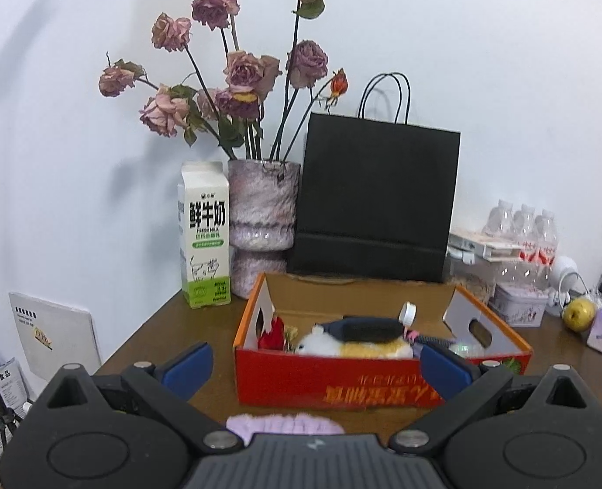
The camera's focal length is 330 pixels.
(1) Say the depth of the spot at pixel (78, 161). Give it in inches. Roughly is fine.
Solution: approximately 26 inches
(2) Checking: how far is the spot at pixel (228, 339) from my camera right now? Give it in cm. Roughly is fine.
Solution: approximately 43 centimetres
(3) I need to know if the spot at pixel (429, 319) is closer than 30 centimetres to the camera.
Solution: no
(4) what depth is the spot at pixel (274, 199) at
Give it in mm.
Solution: approximately 512 millimetres
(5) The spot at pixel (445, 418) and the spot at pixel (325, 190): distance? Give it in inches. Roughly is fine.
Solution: approximately 19 inches
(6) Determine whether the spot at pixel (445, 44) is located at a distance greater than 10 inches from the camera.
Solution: yes
